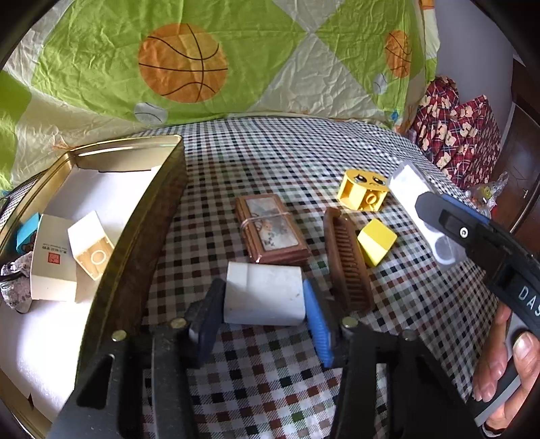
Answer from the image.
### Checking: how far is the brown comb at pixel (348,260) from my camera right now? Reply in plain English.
Roughly 14.7 cm from the viewpoint.

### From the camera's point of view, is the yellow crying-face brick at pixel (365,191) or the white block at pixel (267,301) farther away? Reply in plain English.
Probably the yellow crying-face brick.

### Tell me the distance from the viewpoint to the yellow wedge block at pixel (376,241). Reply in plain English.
Its depth is about 14.6 cm.

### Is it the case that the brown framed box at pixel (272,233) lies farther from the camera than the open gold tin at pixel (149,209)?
yes

